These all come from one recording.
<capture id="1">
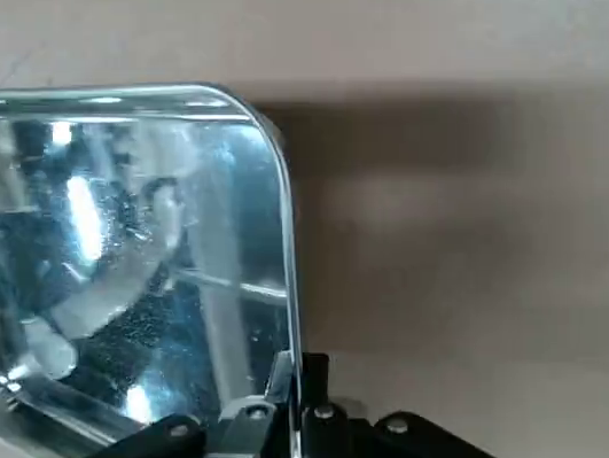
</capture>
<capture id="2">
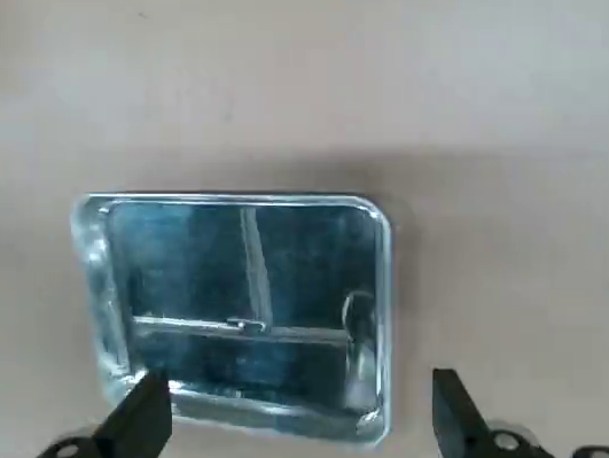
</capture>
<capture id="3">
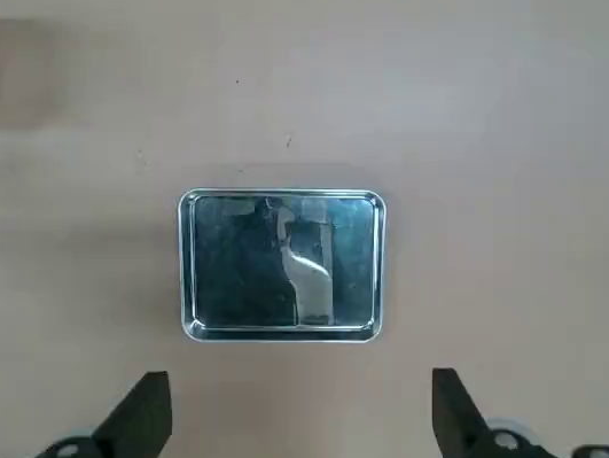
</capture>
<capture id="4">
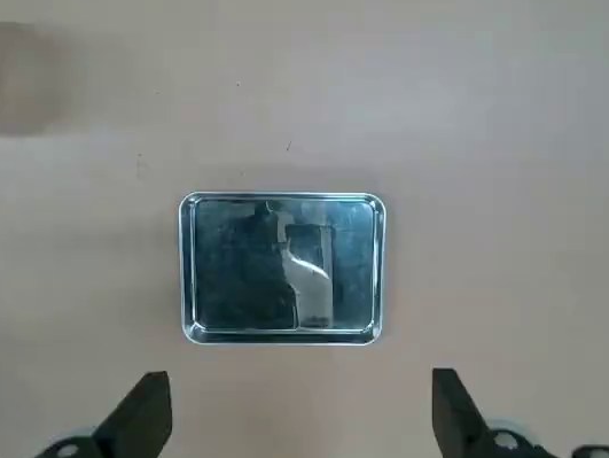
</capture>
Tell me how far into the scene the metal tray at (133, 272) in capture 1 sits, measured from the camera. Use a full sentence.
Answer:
In camera coordinates, the metal tray at (133, 272) in capture 1 has a depth of 23.4 cm.
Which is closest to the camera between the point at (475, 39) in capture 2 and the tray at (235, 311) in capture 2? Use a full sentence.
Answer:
Between the point at (475, 39) in capture 2 and the tray at (235, 311) in capture 2, the lens is nearest to the point at (475, 39) in capture 2.
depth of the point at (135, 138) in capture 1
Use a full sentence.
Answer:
The depth of the point at (135, 138) in capture 1 is 20.5 cm.
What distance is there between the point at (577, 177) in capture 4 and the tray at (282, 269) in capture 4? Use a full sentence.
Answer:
A straight line from the point at (577, 177) in capture 4 to the tray at (282, 269) in capture 4 would be 40.9 cm long.
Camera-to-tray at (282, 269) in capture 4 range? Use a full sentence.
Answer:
Measured from the camera, the tray at (282, 269) in capture 4 is 59.4 cm away.
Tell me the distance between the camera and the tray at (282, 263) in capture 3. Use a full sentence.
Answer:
The depth of the tray at (282, 263) in capture 3 is 59.2 cm.
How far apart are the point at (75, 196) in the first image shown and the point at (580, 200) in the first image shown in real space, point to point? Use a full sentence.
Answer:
The distance from the point at (75, 196) in the first image shown to the point at (580, 200) in the first image shown is 23.1 cm.
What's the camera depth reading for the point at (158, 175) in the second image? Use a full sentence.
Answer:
The camera is separated from the point at (158, 175) in the second image by 37.7 cm.
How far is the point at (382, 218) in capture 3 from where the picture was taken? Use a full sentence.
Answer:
The distance between the lens and the point at (382, 218) in capture 3 is 57.6 cm.
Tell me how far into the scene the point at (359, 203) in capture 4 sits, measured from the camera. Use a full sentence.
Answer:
The z-distance from the camera to the point at (359, 203) in capture 4 is 57.4 cm.
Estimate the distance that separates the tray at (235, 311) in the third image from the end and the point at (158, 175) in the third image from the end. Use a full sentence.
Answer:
From the tray at (235, 311) in the third image from the end to the point at (158, 175) in the third image from the end it is 13.2 cm.
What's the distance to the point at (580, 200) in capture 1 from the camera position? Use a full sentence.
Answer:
The depth of the point at (580, 200) in capture 1 is 14.7 cm.
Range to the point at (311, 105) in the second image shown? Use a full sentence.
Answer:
The camera is separated from the point at (311, 105) in the second image shown by 32.2 cm.
